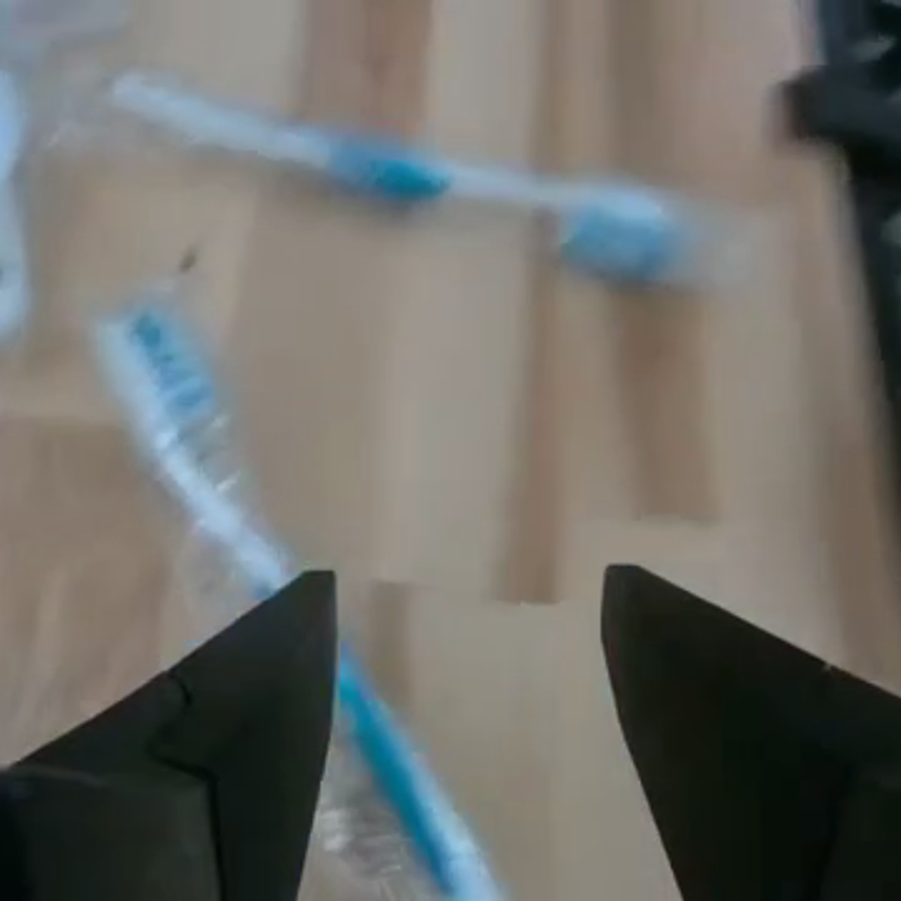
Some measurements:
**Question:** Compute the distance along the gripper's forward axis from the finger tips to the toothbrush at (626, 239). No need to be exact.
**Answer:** 14 centimeters

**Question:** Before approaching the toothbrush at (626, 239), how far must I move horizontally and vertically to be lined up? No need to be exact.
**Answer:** right 5 centimeters, up 4 centimeters

